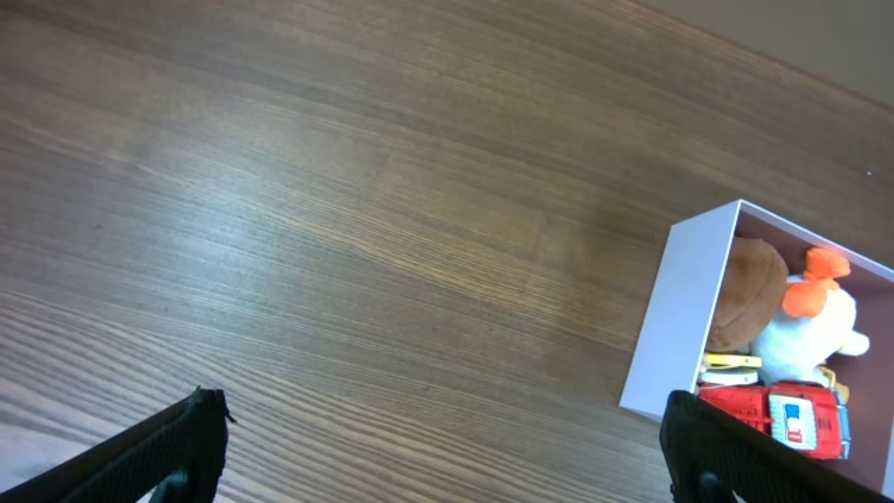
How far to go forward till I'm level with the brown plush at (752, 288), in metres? 0.244 m.
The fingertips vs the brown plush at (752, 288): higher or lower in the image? The fingertips are lower in the image.
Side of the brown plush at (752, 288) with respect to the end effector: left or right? Should be right.
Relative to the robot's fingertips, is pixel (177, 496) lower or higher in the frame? In the frame, pixel (177, 496) appears lower than the robot's fingertips.
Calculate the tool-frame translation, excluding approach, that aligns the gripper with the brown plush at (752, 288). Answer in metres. It's 0.247 m right and 0.114 m down.
